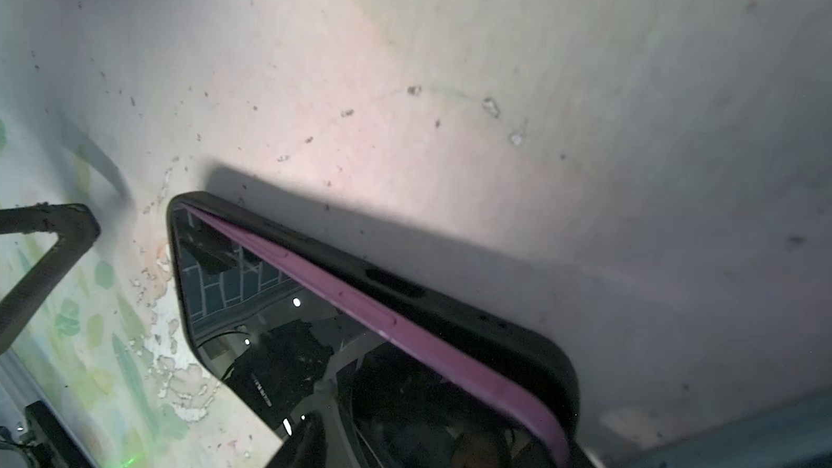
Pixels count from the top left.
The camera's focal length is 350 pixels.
Horizontally, the black phone case @ x=459, y=299 is offset from the gripper to the right.
In image space, the end effector points at the black phone case @ x=459, y=299 after moving up.
